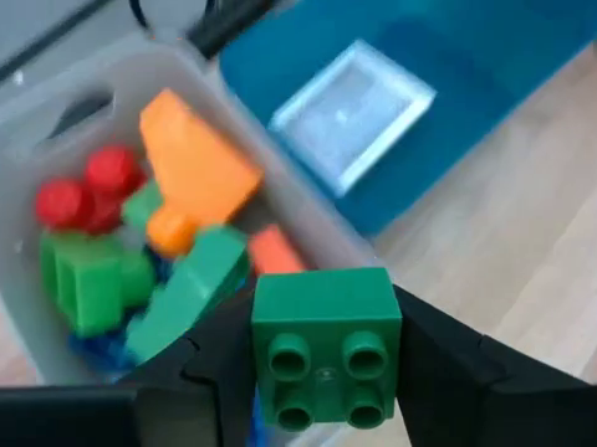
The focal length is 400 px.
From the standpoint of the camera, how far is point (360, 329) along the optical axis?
3.30 inches

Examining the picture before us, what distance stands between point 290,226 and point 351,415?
0.126 m

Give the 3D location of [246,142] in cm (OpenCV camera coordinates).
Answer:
(-2.4, -3.7, 18.5)

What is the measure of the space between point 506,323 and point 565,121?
5.79 inches

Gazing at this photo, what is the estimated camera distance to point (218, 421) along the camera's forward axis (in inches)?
2.39

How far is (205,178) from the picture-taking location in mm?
184

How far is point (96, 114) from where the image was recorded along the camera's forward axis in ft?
0.675

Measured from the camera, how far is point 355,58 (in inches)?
10.39

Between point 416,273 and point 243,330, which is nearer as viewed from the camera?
point 243,330

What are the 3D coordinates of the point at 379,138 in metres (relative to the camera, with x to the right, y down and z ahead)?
(0.048, -0.051, 0.245)

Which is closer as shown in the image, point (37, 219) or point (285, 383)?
point (285, 383)

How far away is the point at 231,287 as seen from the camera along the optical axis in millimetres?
172

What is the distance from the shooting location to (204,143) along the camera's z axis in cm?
18.7

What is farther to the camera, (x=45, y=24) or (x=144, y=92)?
(x=45, y=24)

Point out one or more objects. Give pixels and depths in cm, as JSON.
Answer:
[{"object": "green brick", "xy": [326, 350], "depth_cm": 8.6}]

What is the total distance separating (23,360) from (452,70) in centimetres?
32.7

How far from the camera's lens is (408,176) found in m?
0.257

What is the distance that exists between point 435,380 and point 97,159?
0.202m
